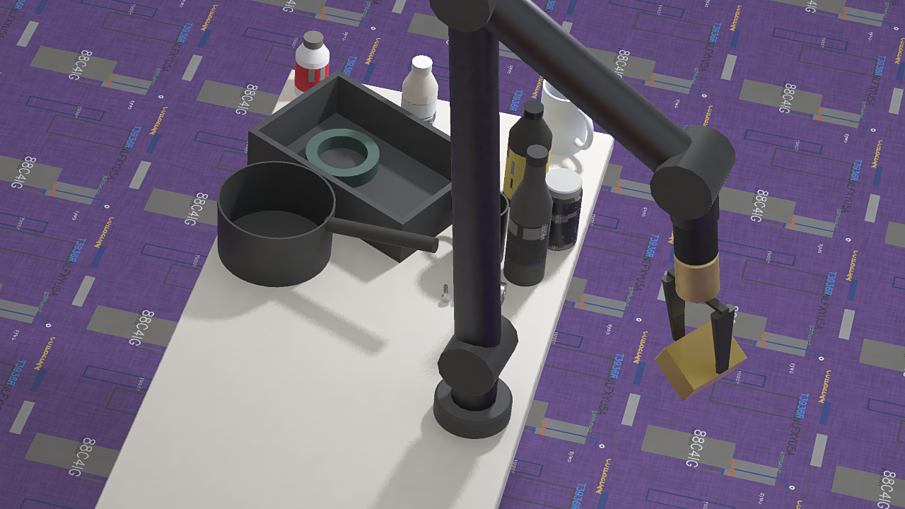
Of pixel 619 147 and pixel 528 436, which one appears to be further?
pixel 619 147

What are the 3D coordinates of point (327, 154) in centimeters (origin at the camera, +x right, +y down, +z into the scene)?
(-18.8, -15.0, 492.6)

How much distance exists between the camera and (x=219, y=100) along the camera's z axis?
6002mm

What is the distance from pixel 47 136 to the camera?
232.05 inches

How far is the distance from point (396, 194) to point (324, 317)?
11.34 inches

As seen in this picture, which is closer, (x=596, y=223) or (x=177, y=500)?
(x=177, y=500)

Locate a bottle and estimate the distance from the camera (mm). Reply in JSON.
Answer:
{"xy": [529, 223], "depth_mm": 4660}

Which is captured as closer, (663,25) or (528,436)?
(528,436)

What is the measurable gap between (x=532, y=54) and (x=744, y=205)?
6.174 ft

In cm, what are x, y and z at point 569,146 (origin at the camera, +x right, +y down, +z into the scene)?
(17.7, -16.3, 495.6)

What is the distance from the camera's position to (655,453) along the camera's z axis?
5.404 metres

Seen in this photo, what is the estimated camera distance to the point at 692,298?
165.47 inches

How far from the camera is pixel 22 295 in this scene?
558.0 cm

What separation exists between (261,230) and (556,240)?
430mm

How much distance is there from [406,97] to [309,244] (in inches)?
13.42

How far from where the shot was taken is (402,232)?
4636 mm

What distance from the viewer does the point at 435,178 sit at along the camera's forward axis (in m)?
4.902

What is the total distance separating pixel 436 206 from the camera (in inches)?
187.67
